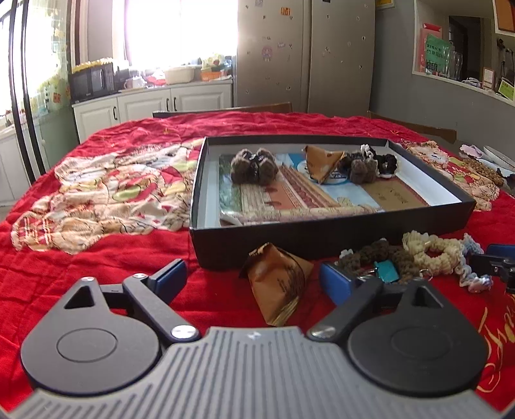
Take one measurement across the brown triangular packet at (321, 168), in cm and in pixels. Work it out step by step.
Real span ≈ 4.3 cm
Edges: (318, 183), (325, 149)
Span in the image = √((325 - 318)² + (183 - 149)²) = 35 px
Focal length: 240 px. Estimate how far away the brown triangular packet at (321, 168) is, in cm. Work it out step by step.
Distance from the camera = focal length · real span / span in the image = 240 · 4.3 / 35 = 29.5 cm
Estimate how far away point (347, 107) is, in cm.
143.3
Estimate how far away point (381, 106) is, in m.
1.392
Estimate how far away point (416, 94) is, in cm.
105.1
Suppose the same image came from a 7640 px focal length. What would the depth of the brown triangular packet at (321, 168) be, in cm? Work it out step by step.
Distance from the camera = focal length · real span / span in the image = 7640 · 4.3 / 35 = 938.6 cm
